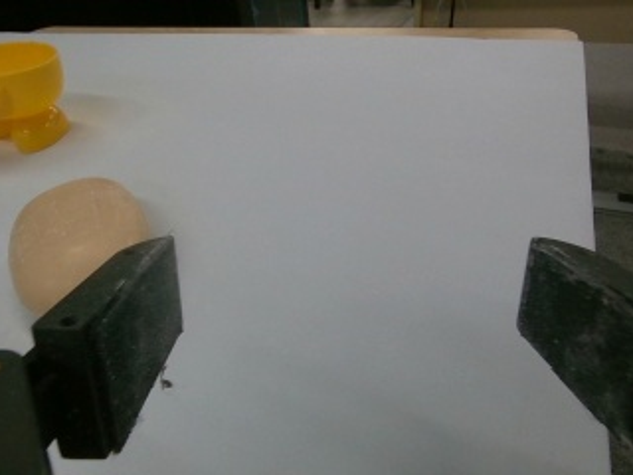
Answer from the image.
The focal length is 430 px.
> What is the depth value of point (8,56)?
33.4 centimetres
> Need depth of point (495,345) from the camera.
14.4 centimetres
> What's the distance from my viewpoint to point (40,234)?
17.9 centimetres
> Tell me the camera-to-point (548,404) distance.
12.6 centimetres
